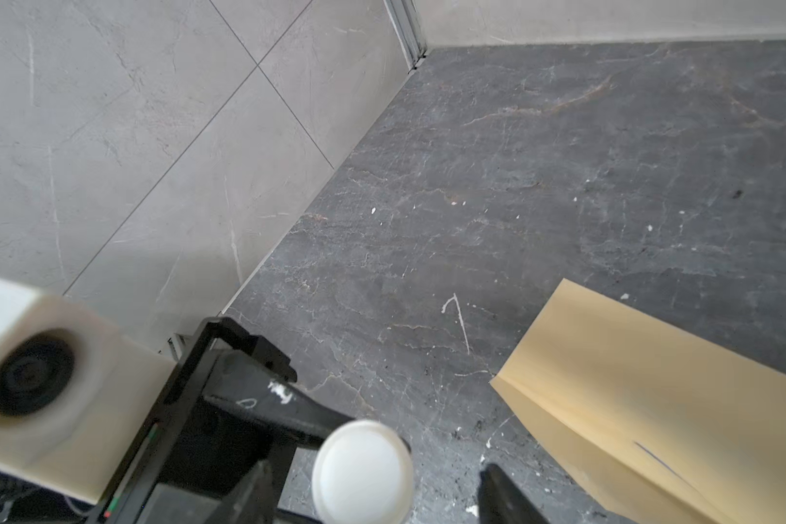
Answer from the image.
Operator: If you cut the photo vertically between the tan envelope and the cap located at (362, 484), would the cap located at (362, 484) be on the right-hand piece?
Robot: no
Operator: From the camera's view, would pushing the tan envelope on its right side make it slide toward the cap located at (362, 484)?
Robot: yes
